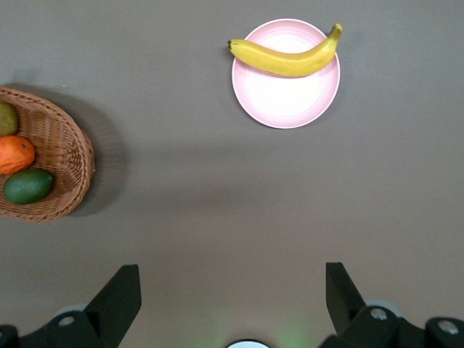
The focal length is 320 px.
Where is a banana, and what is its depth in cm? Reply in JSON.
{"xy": [265, 59], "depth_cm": 54.8}
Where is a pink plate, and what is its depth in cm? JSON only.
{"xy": [283, 103], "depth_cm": 59.7}
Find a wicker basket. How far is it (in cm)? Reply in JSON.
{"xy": [64, 147], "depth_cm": 61.6}
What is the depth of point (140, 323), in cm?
70.8
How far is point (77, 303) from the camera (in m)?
0.706
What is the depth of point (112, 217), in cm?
66.5
